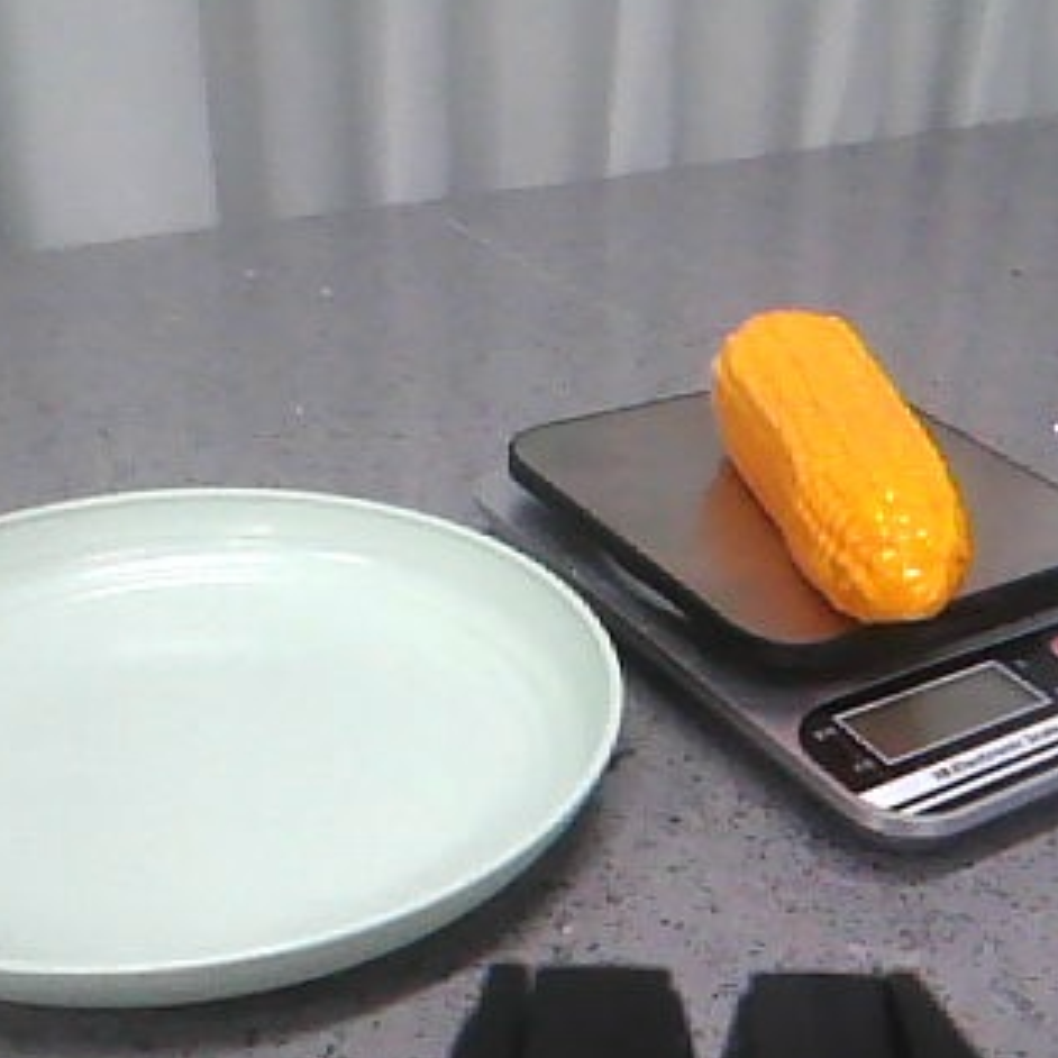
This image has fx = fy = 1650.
If the photo were flipped horizontally, which side would the corn be on, left or right?
(1) right
(2) left

2

If the centre marker had to be moved to sit on the corn, should the marker go left or right?
(1) left
(2) right

2

Which way should the plate @ (139,746) slide to reach the farther side edge of the photo, left or right?
(1) right
(2) left

1

